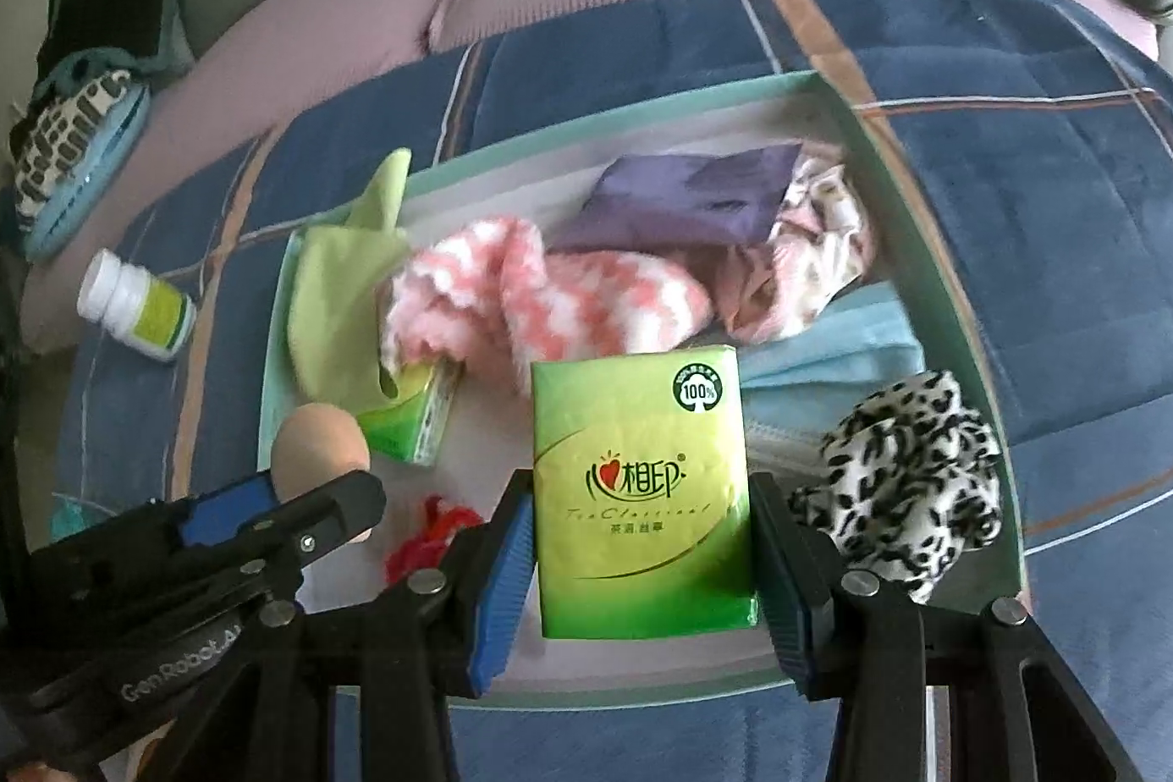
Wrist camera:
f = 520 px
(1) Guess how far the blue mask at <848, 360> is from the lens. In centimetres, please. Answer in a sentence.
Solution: The distance from the camera to the blue mask at <848, 360> is 16.1 cm.
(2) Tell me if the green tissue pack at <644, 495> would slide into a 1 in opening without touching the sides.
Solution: no
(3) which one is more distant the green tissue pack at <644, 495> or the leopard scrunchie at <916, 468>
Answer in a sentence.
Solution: Looking at the green tissue pack at <644, 495> and the leopard scrunchie at <916, 468>, the one further back is the leopard scrunchie.
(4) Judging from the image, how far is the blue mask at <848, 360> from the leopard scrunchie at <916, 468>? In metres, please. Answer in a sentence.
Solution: The actual distance between the blue mask at <848, 360> and the leopard scrunchie at <916, 468> is close to 0.049 m.
